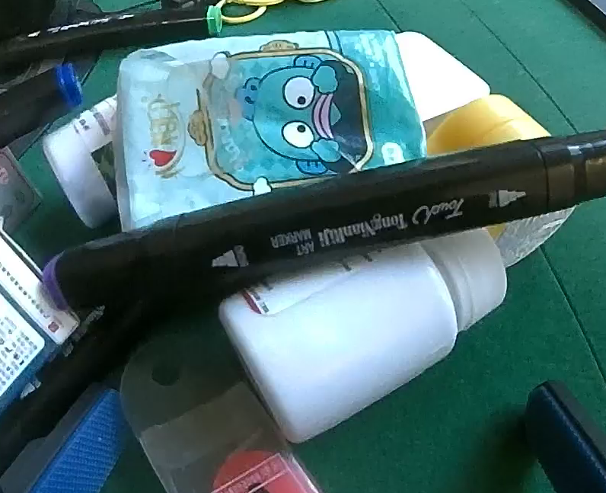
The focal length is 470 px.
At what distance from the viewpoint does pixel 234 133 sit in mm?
112

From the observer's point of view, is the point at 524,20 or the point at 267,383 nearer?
the point at 267,383

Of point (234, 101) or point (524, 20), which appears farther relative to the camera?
point (524, 20)

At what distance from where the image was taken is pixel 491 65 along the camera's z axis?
0.627 ft

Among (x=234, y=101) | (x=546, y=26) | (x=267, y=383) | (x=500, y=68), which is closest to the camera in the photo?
(x=267, y=383)

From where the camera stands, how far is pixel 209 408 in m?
0.113

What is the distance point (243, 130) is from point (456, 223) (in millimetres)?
56

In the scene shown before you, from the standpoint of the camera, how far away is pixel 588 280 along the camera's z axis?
0.129 meters

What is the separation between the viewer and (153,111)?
4.39 inches

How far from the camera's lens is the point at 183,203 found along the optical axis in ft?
0.359

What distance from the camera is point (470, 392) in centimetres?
11.3

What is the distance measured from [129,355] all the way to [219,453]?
0.123ft

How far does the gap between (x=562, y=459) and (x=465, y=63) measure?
6.64 inches

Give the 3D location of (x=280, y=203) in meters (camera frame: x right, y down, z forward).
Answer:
(-0.004, -0.009, 0.093)

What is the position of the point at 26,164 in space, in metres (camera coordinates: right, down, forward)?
(-0.113, -0.034, 0.166)

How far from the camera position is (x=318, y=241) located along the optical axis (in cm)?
9.2

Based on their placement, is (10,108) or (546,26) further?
(546,26)

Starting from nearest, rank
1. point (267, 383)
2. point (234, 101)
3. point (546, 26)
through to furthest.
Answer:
point (267, 383) → point (234, 101) → point (546, 26)

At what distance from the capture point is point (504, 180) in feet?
0.285

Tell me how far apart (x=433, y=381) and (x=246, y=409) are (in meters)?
0.049

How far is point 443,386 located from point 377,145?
2.52 inches

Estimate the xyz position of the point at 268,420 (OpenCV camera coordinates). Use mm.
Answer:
(-9, 43, 111)
